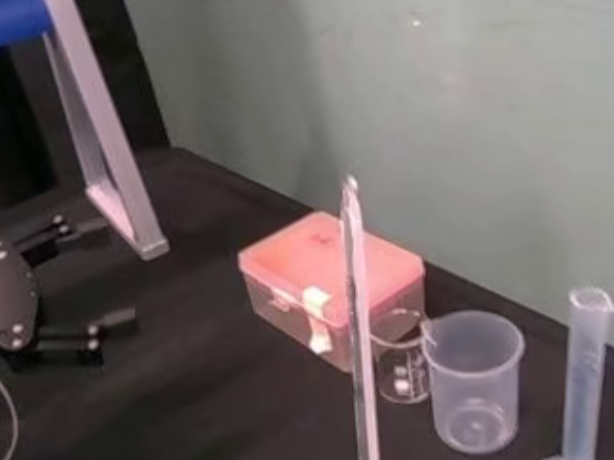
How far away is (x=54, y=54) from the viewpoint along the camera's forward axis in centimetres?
66.4

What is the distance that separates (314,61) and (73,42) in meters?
0.513

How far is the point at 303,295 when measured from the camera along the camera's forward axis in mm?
510

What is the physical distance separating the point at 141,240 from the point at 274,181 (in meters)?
0.678

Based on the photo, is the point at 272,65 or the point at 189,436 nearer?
the point at 189,436

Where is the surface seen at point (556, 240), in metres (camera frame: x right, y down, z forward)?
(0.288, 0.012, 0.859)

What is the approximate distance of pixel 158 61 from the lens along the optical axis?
4.950 feet

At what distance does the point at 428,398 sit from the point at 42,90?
720mm

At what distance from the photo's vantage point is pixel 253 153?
1366 millimetres

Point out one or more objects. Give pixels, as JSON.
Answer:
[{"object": "thermometer", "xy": [367, 441]}]

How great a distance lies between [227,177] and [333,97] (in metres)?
0.334

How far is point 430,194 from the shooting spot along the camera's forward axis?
3.311 feet

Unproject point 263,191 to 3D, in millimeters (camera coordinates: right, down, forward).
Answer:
(-44, -39, 768)

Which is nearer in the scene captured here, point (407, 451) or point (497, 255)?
point (407, 451)

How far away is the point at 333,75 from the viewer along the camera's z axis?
106.7 centimetres

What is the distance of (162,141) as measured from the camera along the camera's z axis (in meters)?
1.086

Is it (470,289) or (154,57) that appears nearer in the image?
(470,289)

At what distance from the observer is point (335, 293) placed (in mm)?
504
